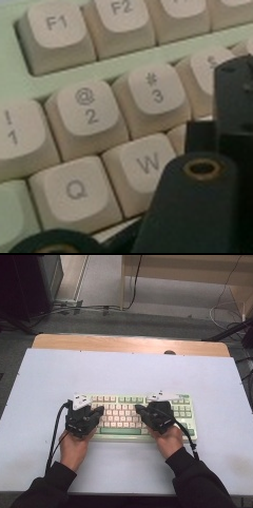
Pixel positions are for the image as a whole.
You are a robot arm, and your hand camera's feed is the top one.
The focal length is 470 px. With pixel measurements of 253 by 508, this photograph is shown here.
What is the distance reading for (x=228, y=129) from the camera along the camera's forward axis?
0.077 meters

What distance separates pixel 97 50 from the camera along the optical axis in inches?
5.38

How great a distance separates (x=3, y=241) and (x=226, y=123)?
0.057m

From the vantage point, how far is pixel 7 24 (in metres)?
0.139

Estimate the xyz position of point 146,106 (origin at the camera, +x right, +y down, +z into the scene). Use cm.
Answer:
(0.6, -0.5, 12.3)

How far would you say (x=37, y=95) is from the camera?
0.427ft

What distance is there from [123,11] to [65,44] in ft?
0.064

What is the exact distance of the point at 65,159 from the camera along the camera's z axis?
12.3 centimetres

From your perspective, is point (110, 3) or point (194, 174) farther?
point (110, 3)

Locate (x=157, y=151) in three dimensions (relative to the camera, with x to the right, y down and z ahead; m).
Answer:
(0.008, 0.006, 0.120)

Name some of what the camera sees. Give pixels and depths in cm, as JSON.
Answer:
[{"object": "keyboard", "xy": [73, 114], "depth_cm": 12.0}]

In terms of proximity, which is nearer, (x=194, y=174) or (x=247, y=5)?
(x=194, y=174)

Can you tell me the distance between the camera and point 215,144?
80 millimetres

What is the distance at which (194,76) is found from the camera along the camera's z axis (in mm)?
128

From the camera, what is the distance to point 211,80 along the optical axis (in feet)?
0.422

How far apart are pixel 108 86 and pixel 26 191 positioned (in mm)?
33

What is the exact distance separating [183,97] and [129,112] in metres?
0.015
